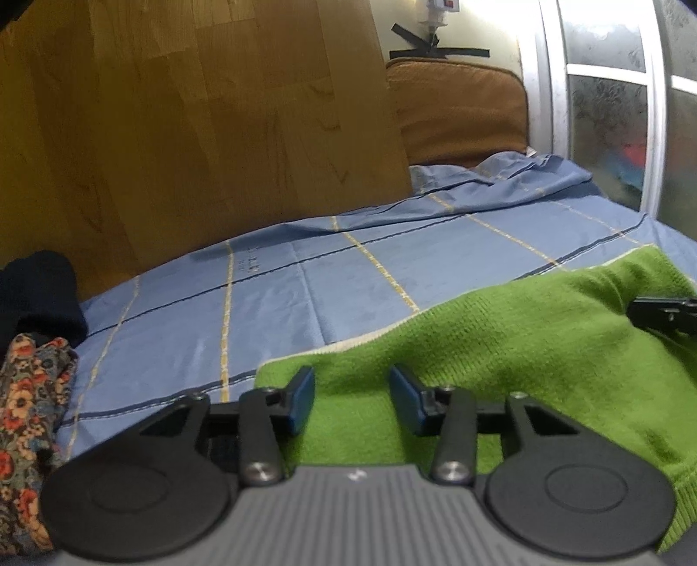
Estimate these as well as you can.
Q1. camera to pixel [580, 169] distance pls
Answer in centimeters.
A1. 45.3

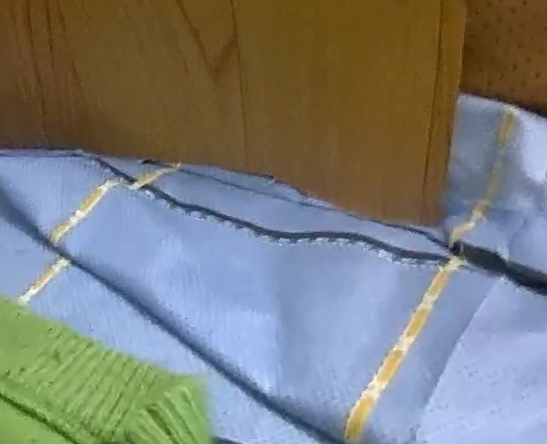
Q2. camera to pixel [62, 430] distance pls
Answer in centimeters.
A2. 13.5

